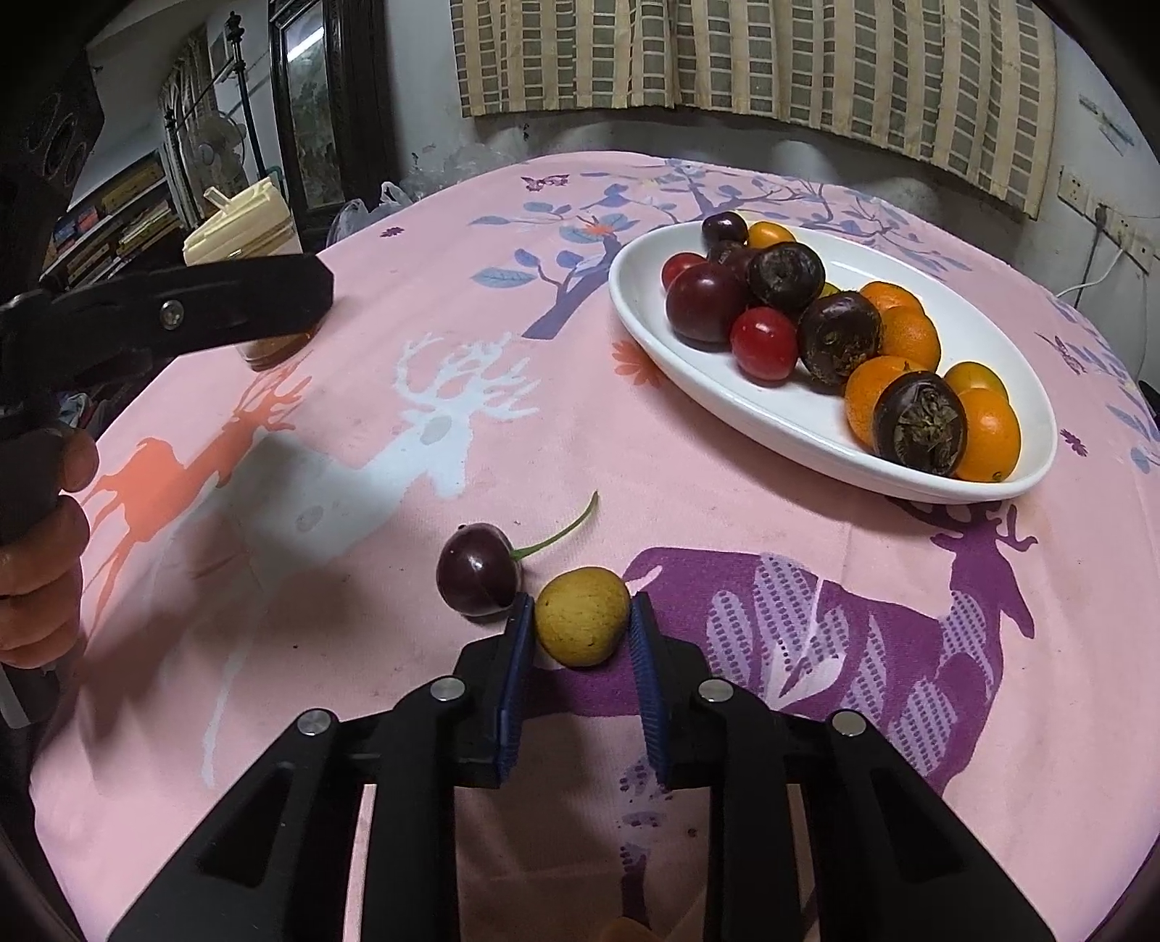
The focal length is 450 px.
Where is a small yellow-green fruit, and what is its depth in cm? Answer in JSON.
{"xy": [581, 609], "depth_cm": 11.2}
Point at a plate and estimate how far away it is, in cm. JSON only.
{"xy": [787, 427], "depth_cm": 12.3}
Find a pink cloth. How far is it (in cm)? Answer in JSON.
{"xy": [272, 521], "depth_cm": 15.9}
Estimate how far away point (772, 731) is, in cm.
6.5
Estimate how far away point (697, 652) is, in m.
0.095
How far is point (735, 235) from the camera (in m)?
0.239
